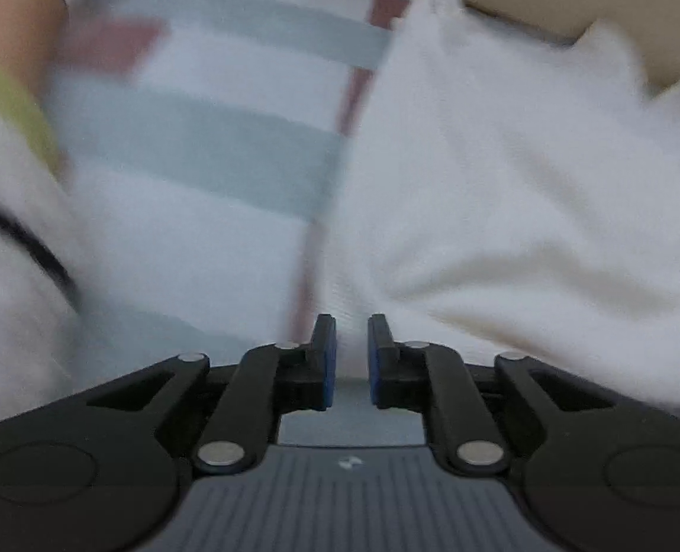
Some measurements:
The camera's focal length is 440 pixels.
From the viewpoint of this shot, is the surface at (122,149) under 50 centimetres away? Yes.
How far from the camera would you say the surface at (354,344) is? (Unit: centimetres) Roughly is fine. Looks like 18 centimetres.
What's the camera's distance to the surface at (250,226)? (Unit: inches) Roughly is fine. 9 inches, roughly.
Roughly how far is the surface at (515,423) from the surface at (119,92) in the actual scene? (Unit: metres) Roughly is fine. Straight line: 0.28 metres.
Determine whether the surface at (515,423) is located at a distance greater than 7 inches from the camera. No.
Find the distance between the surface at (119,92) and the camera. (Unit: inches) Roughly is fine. The camera is 9 inches from the surface at (119,92).
